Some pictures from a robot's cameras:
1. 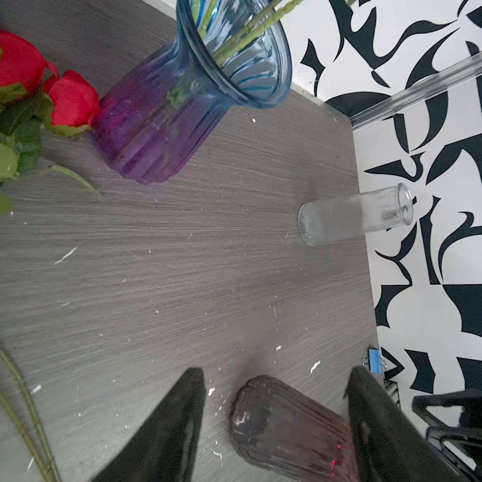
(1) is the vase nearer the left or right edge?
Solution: left
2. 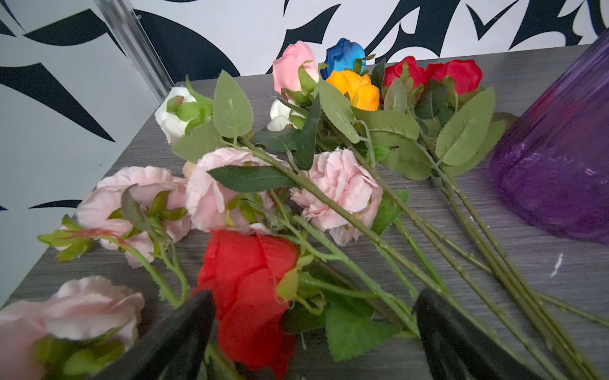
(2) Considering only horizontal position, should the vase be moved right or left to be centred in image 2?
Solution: left
